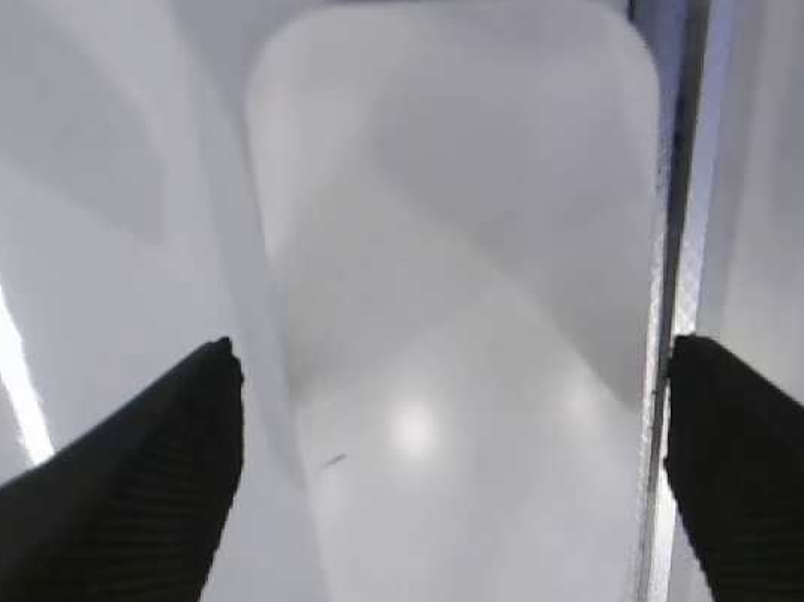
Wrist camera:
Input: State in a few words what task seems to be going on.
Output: Possibly reaching for a smooth white object
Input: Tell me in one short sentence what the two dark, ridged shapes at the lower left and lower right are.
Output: They are the fingers of the gripper.
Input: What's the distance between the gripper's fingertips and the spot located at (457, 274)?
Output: 1.9 cm
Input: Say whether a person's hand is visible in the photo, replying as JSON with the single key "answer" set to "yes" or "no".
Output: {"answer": "no"}
